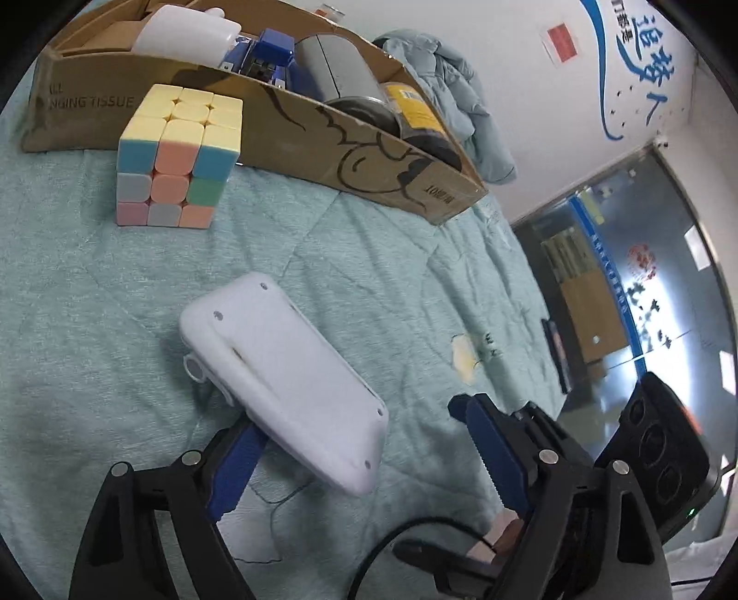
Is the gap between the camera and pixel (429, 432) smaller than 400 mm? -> yes
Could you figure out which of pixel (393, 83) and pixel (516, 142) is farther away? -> Pixel (516, 142) sits farther back.
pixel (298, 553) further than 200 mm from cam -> no
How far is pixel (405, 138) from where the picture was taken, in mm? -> 219 mm from the camera.
